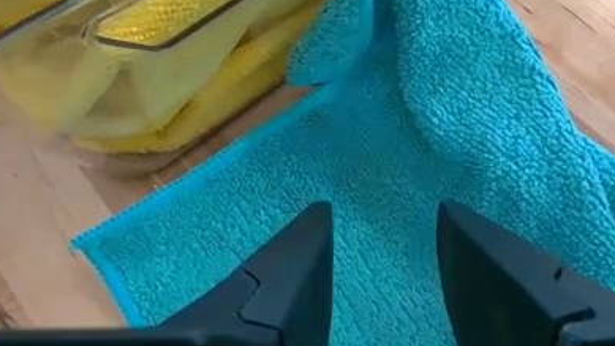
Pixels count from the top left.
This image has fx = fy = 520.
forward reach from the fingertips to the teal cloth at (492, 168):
66 millimetres
